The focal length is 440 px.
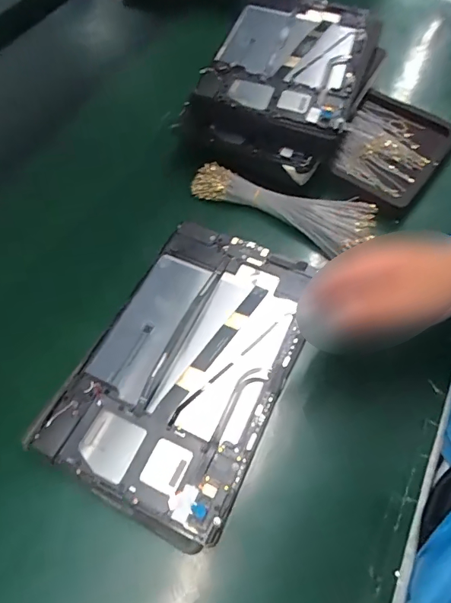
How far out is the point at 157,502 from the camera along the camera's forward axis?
30.3 centimetres

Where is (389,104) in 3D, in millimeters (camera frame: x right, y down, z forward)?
(196, -234, 521)

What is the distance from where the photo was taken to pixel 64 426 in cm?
32.9

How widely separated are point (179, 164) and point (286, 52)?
167 millimetres

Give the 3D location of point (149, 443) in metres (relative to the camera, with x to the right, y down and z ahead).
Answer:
(-0.056, 0.105, 0.327)

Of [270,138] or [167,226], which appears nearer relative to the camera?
[270,138]

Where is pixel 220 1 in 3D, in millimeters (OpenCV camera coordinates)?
(-7, -454, 665)

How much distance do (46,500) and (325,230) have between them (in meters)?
0.348

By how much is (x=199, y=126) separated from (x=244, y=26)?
0.475 ft

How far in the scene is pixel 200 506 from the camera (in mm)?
301

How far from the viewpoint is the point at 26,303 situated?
0.567 metres

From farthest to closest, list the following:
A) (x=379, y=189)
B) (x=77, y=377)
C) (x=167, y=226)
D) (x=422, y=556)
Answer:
(x=167, y=226)
(x=379, y=189)
(x=77, y=377)
(x=422, y=556)

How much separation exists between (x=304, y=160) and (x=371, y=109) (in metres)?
0.154

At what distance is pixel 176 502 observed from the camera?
30.2 cm

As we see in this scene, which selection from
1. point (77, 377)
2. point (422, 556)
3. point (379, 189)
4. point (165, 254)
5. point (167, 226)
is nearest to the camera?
point (422, 556)

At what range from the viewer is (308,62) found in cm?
47.2

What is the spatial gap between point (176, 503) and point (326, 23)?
1.736 ft

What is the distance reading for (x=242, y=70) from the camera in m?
0.453

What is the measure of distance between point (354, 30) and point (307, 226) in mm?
255

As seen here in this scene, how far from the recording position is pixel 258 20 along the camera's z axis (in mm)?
510

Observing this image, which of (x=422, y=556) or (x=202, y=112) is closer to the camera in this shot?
(x=422, y=556)

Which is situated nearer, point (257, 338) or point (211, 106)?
point (257, 338)

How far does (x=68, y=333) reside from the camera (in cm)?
60.4
